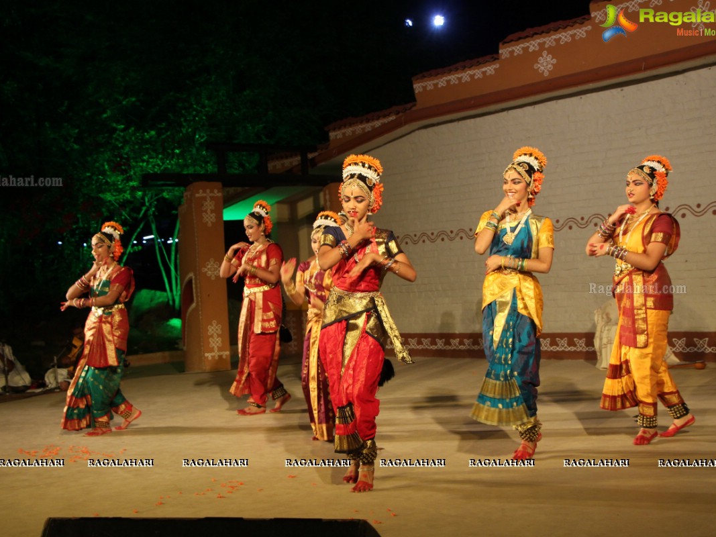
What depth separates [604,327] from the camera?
9.86 meters

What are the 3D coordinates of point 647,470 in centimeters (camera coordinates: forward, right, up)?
(487, 160, -112)

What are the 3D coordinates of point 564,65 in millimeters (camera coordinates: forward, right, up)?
(10849, 2537, 2500)

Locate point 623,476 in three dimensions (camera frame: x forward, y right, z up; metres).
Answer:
(4.77, 1.44, -1.12)

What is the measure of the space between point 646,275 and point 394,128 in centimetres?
699

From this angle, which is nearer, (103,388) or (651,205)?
(651,205)

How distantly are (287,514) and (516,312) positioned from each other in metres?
1.95

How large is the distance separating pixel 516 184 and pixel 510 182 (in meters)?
0.04

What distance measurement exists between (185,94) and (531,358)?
13219 mm

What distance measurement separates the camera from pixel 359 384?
15.8ft

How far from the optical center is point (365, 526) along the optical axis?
2.99 metres

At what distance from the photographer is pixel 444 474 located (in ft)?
16.8

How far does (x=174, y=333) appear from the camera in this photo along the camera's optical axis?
1741cm

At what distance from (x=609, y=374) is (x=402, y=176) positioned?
7155 millimetres

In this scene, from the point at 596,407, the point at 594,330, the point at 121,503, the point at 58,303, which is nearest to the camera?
the point at 121,503

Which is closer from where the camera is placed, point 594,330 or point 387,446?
point 387,446

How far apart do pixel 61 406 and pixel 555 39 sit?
7.24 meters

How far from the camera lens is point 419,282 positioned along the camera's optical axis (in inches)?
493

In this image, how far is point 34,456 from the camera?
6499 mm

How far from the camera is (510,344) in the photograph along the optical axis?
540 cm

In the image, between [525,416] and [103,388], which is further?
[103,388]

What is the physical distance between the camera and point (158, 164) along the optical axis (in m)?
16.5

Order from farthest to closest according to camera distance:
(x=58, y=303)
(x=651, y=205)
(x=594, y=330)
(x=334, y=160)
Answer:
(x=58, y=303), (x=334, y=160), (x=594, y=330), (x=651, y=205)
